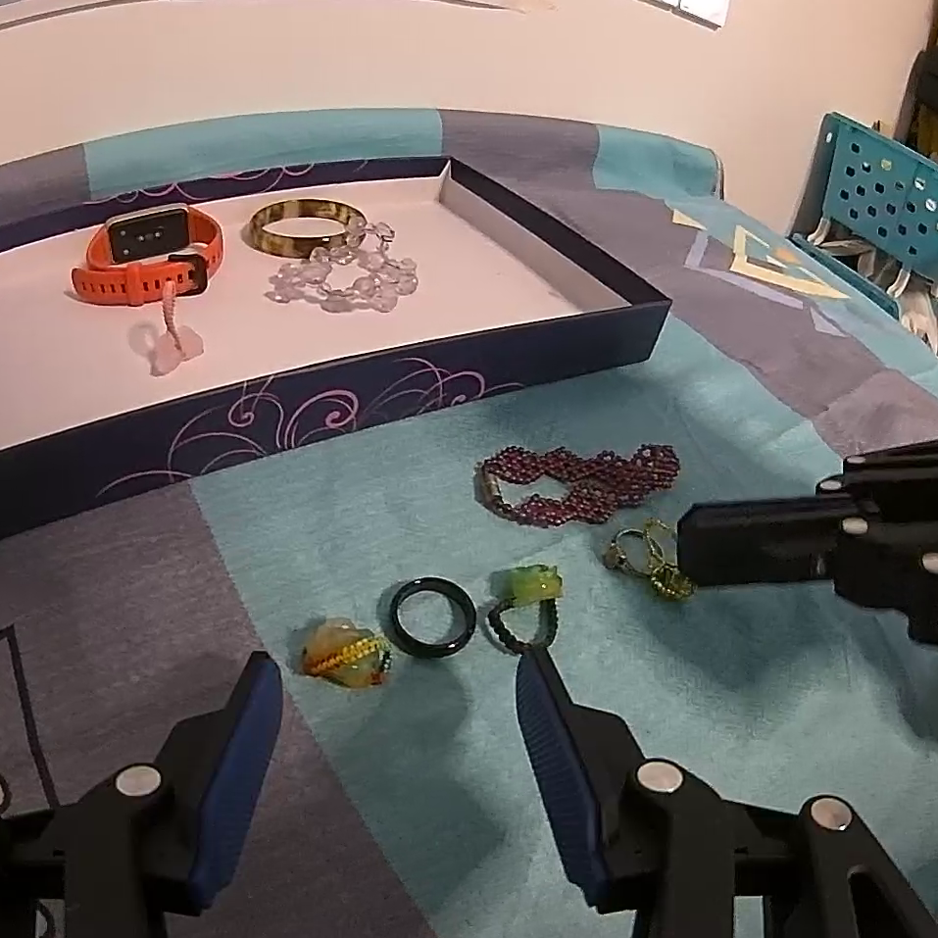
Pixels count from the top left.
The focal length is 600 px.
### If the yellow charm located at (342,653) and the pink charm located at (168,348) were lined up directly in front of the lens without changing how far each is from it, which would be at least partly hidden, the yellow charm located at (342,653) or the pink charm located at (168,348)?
The pink charm.

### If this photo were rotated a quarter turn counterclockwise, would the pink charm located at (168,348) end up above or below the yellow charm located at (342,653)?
Below.

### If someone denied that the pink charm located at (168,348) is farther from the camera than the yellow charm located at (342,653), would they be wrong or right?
Wrong.

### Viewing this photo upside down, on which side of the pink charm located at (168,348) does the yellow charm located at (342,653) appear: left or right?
Left.

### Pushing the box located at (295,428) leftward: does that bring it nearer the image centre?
No.

